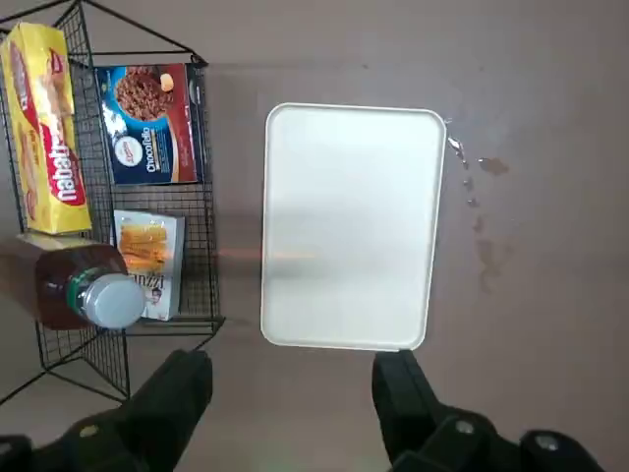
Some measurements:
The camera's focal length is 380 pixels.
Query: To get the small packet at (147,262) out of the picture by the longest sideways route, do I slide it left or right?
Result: right
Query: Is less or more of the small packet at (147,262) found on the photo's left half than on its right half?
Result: more
